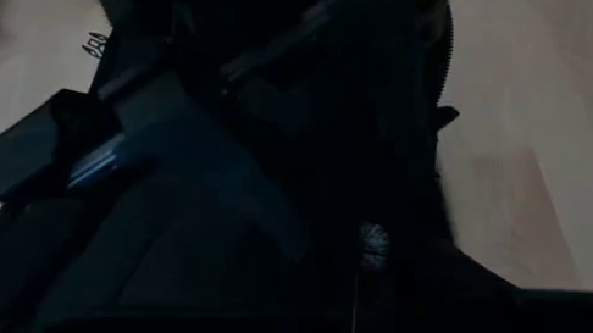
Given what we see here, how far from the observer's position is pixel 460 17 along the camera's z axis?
32.3cm

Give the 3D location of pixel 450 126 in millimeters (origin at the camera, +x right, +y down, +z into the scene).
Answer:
(118, -31, 294)

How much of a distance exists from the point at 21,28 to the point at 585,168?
609mm

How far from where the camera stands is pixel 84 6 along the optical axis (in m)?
0.475

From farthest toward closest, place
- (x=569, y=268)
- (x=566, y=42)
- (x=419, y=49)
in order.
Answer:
(x=566, y=42) > (x=569, y=268) > (x=419, y=49)

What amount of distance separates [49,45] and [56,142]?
0.437 metres

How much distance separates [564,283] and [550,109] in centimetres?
12.3

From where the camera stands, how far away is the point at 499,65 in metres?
0.299

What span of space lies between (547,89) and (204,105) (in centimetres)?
28.1

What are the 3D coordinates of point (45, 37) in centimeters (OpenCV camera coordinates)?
(-29.5, -15.3, 47.4)

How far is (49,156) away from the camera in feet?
0.373

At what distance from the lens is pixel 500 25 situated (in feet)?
1.017

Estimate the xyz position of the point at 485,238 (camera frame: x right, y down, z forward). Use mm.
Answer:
(128, 49, 261)

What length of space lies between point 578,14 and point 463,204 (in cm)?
18.4

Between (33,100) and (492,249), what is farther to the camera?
(33,100)

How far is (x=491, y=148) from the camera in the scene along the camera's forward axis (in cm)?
28.0

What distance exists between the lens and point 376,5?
0.320ft

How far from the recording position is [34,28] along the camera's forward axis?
19.13 inches

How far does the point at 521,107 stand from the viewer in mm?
283

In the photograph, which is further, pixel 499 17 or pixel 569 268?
pixel 499 17

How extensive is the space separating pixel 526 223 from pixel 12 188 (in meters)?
0.275

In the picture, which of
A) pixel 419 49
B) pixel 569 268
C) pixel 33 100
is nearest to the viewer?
pixel 419 49

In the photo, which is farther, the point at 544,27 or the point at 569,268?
the point at 544,27
